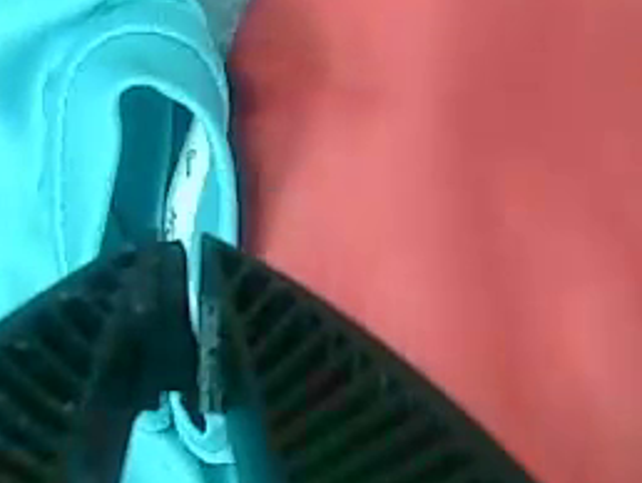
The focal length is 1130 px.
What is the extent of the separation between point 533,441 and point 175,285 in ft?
0.302

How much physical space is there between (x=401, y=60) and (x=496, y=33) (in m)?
0.016

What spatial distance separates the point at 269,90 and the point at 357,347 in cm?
8.6

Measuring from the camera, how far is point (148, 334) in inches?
4.80

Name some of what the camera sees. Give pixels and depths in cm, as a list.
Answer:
- red shirt (640, 33): 18.9 cm

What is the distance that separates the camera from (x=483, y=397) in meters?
0.197

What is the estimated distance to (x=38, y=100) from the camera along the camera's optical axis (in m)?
0.186

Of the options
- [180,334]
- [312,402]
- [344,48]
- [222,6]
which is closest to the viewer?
[312,402]

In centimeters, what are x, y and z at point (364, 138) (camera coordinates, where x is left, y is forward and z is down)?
(-0.7, 18.7, -1.7)

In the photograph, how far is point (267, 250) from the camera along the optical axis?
192mm

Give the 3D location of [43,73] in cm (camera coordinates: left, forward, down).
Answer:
(4.6, 18.4, -2.8)

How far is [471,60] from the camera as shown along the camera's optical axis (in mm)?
185

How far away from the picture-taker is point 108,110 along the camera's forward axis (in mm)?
173

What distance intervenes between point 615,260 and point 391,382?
93 millimetres

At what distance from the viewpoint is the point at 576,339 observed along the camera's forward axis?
7.64 inches

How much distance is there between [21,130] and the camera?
0.190 metres

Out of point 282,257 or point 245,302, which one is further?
point 282,257

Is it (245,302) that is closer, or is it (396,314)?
(245,302)
